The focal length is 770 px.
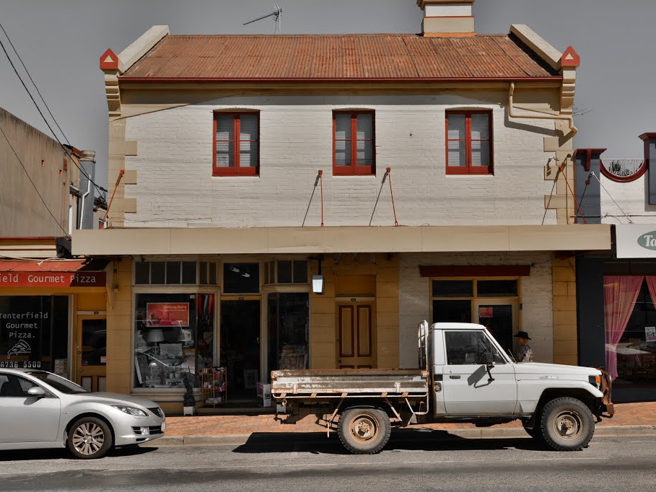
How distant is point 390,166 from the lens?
1694 cm

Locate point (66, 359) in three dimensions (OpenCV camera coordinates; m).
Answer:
(-6.14, 2.67, 18.18)

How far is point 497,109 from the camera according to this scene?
670 inches

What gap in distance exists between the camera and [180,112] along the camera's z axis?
1710cm

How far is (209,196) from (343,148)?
316cm

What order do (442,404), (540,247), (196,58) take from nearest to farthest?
(442,404) < (540,247) < (196,58)

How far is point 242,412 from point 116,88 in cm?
756

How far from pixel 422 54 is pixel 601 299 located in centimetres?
728

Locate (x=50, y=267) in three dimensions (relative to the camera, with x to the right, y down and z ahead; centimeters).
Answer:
(-612, 47, 1710)

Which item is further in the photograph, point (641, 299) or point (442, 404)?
point (641, 299)

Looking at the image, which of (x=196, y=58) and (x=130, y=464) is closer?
(x=130, y=464)

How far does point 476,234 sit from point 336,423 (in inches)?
203

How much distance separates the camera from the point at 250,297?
17.4 metres

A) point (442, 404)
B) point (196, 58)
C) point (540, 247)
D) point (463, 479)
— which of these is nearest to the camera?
point (463, 479)

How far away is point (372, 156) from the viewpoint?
17.1 meters

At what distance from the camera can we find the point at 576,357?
16.7m

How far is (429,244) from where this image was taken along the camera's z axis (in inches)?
609

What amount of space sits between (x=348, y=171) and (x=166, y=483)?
8858 millimetres

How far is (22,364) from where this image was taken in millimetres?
17935

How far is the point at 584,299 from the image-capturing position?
55.3 ft

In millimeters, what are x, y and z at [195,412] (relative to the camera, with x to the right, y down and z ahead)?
(-2850, 3572, 16549)

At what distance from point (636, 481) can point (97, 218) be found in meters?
27.7

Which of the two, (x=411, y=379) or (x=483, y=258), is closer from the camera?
(x=411, y=379)
